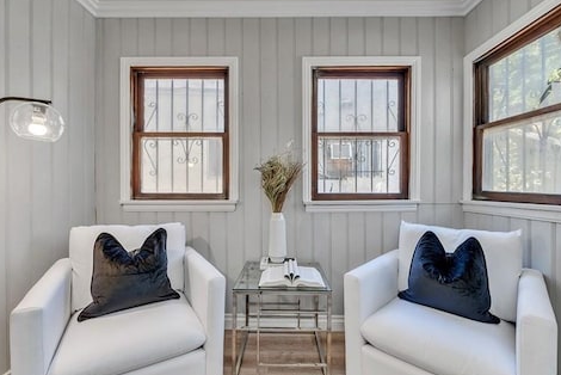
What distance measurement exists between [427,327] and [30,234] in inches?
86.6

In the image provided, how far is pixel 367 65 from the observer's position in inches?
97.1

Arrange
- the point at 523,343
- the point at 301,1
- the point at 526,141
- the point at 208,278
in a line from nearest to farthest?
1. the point at 523,343
2. the point at 208,278
3. the point at 526,141
4. the point at 301,1

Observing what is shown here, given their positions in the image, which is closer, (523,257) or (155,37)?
(523,257)

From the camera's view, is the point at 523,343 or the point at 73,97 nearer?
the point at 523,343

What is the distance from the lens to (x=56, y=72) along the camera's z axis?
83.4 inches

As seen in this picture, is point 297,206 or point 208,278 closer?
point 208,278

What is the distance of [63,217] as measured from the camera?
2171 mm

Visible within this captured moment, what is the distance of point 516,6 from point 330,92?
4.04ft

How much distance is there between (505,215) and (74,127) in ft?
9.52

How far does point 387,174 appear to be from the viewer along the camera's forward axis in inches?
101

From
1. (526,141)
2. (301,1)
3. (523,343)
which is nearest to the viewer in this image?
(523,343)

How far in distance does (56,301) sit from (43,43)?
154cm

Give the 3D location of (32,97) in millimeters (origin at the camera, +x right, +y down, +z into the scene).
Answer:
(-1440, -524, 1923)

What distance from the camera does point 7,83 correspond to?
1774 mm

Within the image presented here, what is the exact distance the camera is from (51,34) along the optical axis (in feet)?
6.82

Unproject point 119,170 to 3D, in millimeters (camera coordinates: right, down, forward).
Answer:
(-1217, -131, 2502)

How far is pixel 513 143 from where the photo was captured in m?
2.08

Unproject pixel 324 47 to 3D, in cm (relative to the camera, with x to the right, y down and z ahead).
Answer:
(33, -105, 247)

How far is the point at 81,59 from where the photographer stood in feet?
7.69

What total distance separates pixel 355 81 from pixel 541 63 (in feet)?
3.75

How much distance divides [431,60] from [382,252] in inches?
58.8

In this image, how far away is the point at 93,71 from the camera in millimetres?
2468
